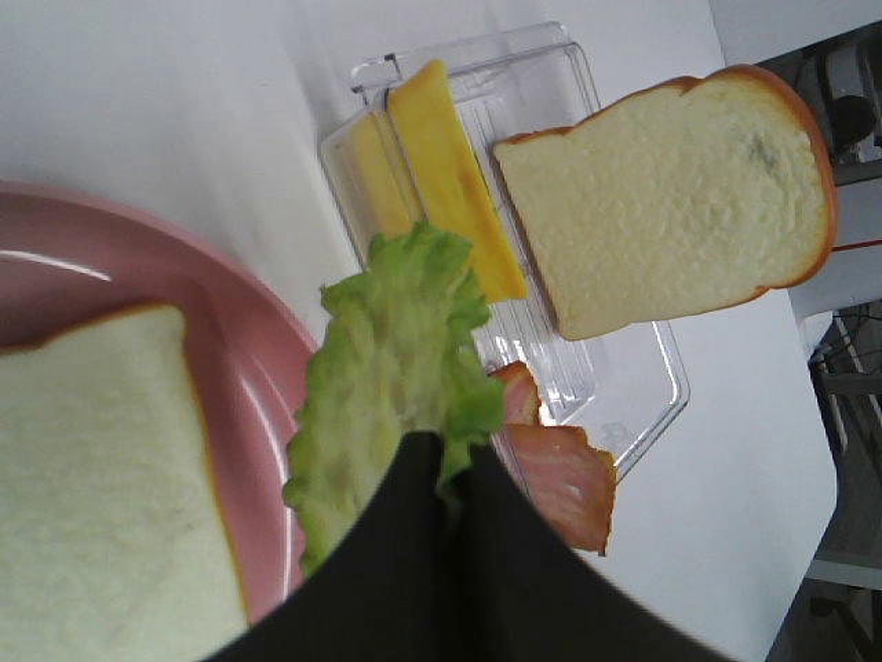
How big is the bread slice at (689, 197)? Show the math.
True span ~ 13.2 cm
Opposite edges: (534, 253), (825, 149)
Span in pixels = sqrt((825 - 534)**2 + (253 - 149)**2) = 309 px
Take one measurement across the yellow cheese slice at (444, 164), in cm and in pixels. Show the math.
True span ~ 7.7 cm
Opposite edges: (412, 78), (496, 301)
Span in pixels = sqrt((496 - 412)**2 + (301 - 78)**2) = 238 px
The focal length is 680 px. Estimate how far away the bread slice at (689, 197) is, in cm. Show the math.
Depth = focal length * true span / span in pixels = 680 * 13.2 / 309 = 29.0 cm
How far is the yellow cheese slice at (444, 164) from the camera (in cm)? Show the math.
Depth = focal length * true span / span in pixels = 680 * 7.7 / 238 = 22.0 cm
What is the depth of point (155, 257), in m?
0.199
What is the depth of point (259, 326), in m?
0.215
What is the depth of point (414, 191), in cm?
23.7
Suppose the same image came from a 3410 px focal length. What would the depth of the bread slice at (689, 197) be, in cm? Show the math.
Depth = focal length * true span / span in pixels = 3410 * 13.2 / 309 = 145.7 cm
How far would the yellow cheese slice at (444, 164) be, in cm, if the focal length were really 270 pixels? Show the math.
Depth = focal length * true span / span in pixels = 270 * 7.7 / 238 = 8.7 cm
